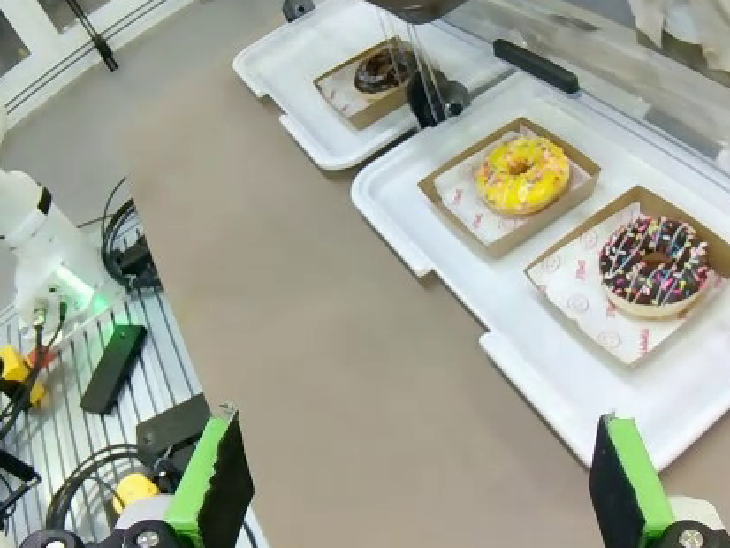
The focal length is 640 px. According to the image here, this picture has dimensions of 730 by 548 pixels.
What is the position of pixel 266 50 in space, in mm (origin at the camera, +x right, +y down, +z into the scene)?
(-172, -383, 1051)

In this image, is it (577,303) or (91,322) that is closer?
(577,303)

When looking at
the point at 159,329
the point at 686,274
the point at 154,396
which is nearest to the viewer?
the point at 686,274

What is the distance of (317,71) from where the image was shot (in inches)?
37.41

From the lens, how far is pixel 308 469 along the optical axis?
1.752ft

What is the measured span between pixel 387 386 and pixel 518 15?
0.34m

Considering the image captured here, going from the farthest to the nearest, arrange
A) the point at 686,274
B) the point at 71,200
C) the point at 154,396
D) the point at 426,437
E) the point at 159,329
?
the point at 71,200 → the point at 159,329 → the point at 154,396 → the point at 426,437 → the point at 686,274

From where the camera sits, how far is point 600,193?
58.2 centimetres

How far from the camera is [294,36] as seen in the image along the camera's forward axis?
1.05m

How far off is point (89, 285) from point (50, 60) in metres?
3.51

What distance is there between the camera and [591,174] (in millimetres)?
593

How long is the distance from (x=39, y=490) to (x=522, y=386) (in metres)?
0.73

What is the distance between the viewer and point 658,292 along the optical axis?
0.47 metres

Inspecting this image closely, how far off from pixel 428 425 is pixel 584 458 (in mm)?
136

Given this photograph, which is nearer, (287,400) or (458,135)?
(287,400)

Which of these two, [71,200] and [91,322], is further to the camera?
[71,200]

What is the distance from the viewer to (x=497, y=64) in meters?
0.76

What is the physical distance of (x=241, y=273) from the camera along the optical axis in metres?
0.72

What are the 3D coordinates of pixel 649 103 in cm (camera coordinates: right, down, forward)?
(18.9, -11.3, 38.8)

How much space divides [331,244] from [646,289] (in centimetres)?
34.6

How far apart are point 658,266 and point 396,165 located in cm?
32.5

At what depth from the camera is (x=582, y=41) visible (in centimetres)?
45.9

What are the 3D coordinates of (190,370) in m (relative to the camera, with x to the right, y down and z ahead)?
(-0.243, 0.134, 0.863)
